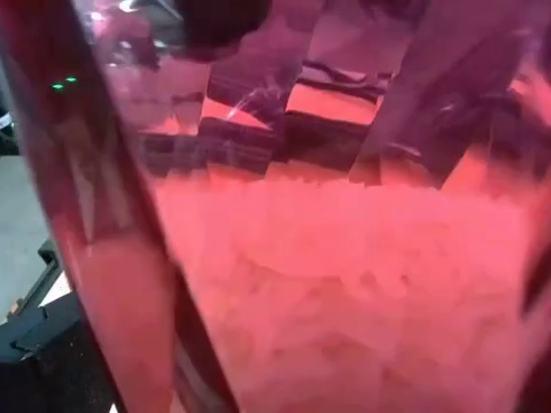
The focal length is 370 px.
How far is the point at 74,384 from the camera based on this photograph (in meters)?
0.069

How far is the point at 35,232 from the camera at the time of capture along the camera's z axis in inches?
66.32

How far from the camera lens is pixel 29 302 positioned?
1.061 feet

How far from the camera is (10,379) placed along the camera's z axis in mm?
53

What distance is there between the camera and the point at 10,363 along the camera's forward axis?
0.175ft

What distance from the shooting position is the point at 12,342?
0.191ft

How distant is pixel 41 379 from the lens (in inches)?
2.37
